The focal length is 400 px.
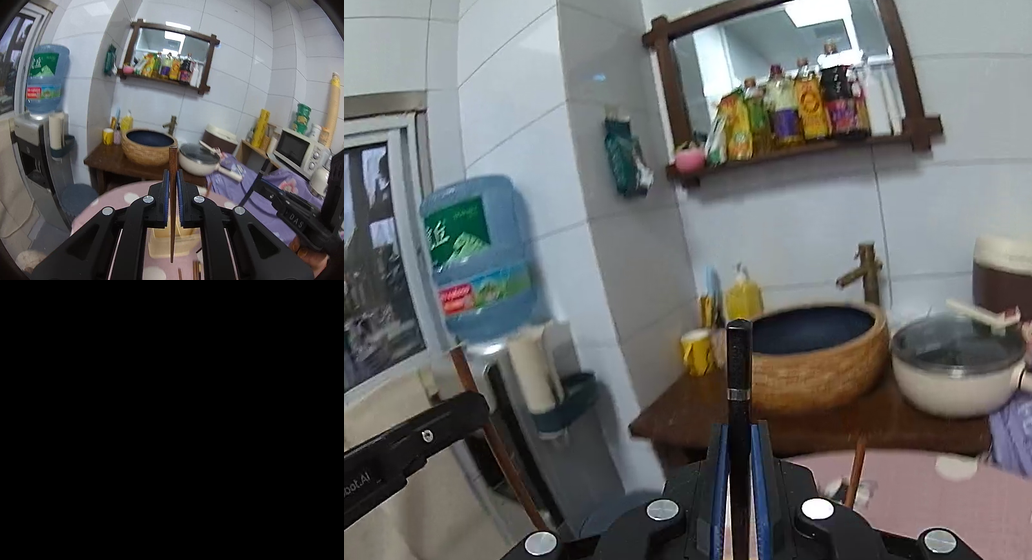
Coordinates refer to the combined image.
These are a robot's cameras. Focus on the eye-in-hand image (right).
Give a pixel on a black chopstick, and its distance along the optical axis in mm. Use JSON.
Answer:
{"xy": [739, 479], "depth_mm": 105}

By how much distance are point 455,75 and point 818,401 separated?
4.714ft

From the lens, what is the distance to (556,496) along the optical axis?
858 mm

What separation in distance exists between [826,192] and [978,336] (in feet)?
1.818

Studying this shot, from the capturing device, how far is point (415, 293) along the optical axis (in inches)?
37.06

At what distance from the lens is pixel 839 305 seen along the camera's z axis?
950mm

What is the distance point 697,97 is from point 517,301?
776 millimetres

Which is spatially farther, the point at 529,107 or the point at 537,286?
the point at 537,286

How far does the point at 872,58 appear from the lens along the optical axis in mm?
863

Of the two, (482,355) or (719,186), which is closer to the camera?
(482,355)

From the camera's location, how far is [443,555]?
78.0 centimetres

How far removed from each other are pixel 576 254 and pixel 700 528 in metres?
0.906

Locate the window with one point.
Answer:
(347, 259)

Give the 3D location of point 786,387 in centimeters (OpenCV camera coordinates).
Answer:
(18.3, 20.2, 71.1)

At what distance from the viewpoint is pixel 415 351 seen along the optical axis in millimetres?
939

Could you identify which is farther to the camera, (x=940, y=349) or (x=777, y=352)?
(x=777, y=352)

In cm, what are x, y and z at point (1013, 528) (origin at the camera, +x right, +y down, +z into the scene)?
(40.7, 30.4, 29.8)

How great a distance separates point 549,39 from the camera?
0.826 metres

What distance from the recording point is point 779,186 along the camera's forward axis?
106.0 centimetres
